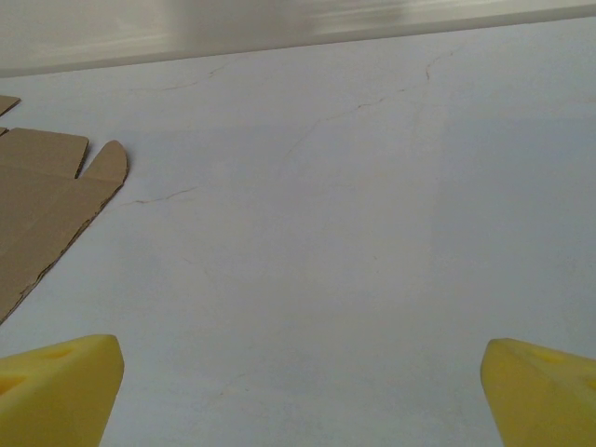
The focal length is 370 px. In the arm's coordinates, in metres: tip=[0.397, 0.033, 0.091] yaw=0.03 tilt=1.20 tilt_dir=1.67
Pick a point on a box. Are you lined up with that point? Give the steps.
Box: at (56, 200)
Where the gripper would land, going straight down: (335, 427)
Gap right in the picture ≈ -0.218 m
Gap up in the picture ≈ 0.174 m
Picture right, in the arm's axes = (cos(yaw), sin(yaw)) = (cos(0.03), sin(0.03)) = (1.000, 0.030)
Picture up, in the arm's axes = (-sin(yaw), cos(yaw)) = (-0.030, 1.000)
Move = gap right · picture right + gap up · picture up = -0.218 · (1.000, 0.030) + 0.174 · (-0.030, 1.000) = (-0.223, 0.167) m
Target = tip + move = (0.397, 0.033) + (-0.223, 0.167) = (0.174, 0.200) m
Length of the move = √((-0.223)² + 0.167²) = 0.279 m
Lined up (within 0.02 m)? 0.279 ≥ 0.02, so no
